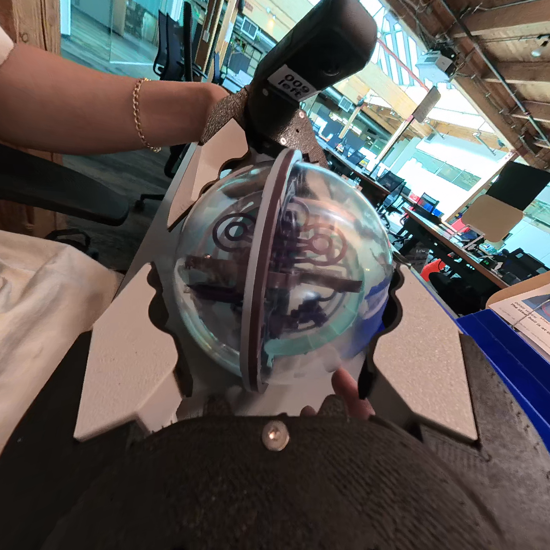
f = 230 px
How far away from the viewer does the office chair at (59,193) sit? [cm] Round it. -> 28 cm.
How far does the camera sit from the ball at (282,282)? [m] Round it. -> 0.10 m.
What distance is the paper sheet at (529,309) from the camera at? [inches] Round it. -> 14 in.
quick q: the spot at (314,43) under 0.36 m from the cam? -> Yep.
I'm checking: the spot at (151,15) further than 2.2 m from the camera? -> Yep.
